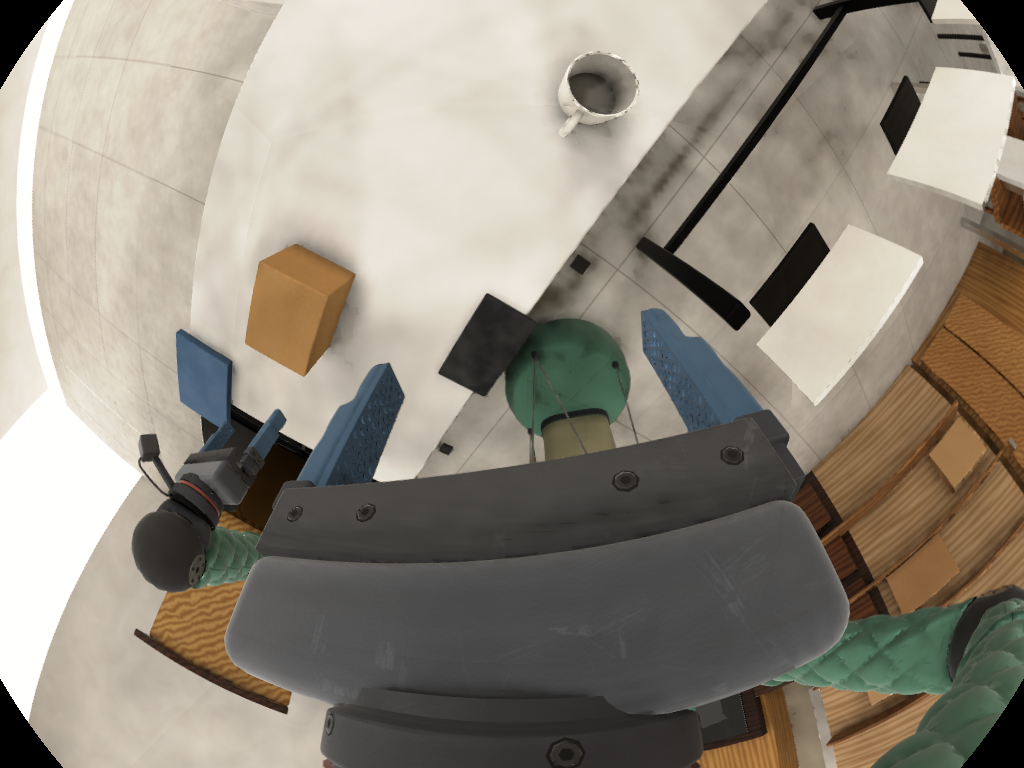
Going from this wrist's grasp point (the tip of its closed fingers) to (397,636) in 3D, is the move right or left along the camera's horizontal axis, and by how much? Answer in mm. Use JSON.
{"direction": "left", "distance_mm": 18}

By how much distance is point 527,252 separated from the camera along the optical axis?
1.699ft

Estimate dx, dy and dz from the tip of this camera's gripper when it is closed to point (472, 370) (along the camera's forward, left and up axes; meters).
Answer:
(0.477, 0.071, 0.012)

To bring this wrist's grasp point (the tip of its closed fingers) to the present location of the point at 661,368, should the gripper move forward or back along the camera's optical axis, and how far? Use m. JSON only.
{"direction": "back", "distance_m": 0.027}

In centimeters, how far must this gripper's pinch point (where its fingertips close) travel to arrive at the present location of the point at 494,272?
41.8

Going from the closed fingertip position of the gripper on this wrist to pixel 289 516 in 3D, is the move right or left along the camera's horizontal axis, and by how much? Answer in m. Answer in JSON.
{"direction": "left", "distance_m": 0.052}

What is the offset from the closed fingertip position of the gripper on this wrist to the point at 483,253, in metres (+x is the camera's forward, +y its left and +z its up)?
(0.367, 0.045, 0.187)

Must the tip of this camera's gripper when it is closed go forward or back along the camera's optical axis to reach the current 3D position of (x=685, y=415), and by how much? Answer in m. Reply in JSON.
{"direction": "back", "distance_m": 0.048}

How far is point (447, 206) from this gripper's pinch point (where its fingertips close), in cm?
42.1

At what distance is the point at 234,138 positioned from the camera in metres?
0.37

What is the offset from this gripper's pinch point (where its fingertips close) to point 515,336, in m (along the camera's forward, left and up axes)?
(0.439, -0.005, 0.067)

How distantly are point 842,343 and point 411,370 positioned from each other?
2.555ft

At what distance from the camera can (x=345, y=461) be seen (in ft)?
0.35

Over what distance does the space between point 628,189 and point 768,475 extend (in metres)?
1.37

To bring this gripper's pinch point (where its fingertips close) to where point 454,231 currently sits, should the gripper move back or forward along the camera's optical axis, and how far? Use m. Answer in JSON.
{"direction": "forward", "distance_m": 0.347}

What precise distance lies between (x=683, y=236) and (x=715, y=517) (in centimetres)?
123.2

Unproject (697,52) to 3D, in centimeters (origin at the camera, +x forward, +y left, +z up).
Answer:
(31.4, -27.8, 49.7)

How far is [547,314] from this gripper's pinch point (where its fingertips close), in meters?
1.32

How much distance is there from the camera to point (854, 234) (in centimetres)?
42.3

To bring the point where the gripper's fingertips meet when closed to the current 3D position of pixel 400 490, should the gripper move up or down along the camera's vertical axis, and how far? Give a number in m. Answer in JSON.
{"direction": "down", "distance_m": 0.034}
